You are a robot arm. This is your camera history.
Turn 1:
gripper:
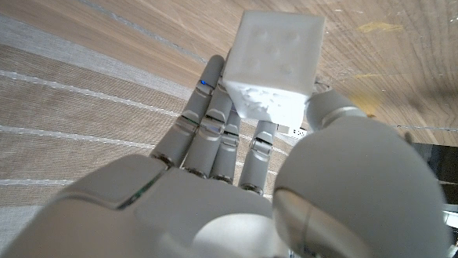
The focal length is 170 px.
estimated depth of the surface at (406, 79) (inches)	8.9
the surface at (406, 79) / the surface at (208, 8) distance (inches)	10.5
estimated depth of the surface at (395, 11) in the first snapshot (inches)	5.6
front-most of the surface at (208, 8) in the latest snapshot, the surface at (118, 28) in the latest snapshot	surface at (208, 8) in the latest snapshot
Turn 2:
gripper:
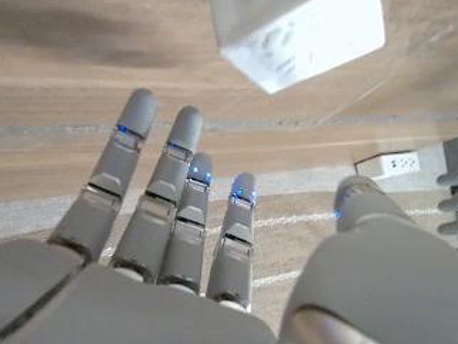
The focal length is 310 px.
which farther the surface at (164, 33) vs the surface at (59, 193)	surface at (59, 193)
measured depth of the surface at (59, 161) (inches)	13.1
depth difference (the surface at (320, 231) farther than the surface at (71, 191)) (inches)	9.0
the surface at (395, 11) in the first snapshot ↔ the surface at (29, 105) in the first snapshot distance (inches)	24.0
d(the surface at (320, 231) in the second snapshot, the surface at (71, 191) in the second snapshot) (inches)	19.6
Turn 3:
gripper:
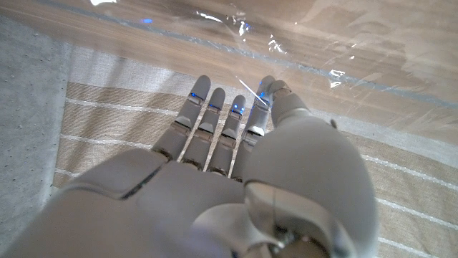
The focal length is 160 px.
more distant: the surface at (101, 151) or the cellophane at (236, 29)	surface at (101, 151)
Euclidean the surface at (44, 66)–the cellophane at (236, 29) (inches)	21.6
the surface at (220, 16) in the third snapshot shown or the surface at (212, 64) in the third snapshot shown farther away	surface at (212, 64) in the third snapshot shown
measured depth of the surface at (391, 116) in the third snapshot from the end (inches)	14.5
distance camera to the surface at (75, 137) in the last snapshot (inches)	18.7
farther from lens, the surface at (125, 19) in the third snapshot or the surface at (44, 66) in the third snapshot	surface at (44, 66) in the third snapshot
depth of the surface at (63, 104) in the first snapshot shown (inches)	16.1
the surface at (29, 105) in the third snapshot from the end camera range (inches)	15.0
